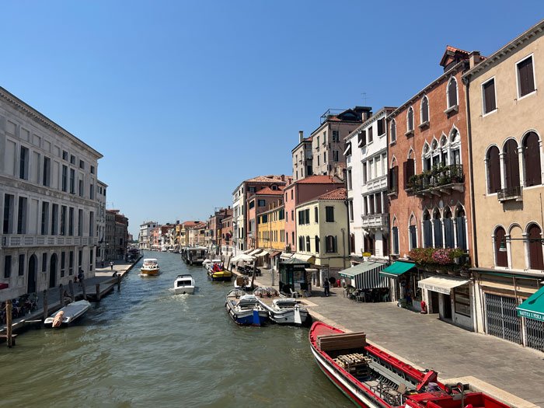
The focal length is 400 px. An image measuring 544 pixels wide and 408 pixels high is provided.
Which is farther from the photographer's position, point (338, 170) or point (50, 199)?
point (338, 170)

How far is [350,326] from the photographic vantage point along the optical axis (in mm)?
19484

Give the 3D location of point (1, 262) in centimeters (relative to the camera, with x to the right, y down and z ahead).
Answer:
(-1792, 387, 2639)

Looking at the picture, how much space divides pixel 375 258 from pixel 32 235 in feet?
84.2

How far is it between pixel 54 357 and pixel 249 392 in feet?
33.7

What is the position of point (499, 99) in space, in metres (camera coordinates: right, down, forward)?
(9.11, -4.20, 15.94)

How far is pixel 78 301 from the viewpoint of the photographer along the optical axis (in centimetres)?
2947

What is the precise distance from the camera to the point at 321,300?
91.4 ft

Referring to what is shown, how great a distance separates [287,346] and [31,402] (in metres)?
10.7

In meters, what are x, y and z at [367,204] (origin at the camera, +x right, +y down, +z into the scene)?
(7.07, 0.06, 29.53)

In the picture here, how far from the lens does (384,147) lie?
26.3 meters

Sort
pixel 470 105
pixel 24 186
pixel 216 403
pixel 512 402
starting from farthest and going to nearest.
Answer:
pixel 24 186
pixel 470 105
pixel 216 403
pixel 512 402

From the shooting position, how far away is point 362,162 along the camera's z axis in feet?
98.6

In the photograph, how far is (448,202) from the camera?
1939 cm

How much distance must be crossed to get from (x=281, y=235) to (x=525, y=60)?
122ft

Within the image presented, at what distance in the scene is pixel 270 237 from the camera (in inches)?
2213

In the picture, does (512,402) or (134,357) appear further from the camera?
(134,357)

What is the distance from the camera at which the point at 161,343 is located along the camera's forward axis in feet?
67.7

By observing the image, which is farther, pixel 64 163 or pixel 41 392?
pixel 64 163

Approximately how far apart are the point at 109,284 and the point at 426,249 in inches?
1295

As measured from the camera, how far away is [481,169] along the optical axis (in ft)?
55.7

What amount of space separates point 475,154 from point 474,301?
6.46 m

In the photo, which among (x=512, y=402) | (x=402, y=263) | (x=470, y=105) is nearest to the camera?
(x=512, y=402)
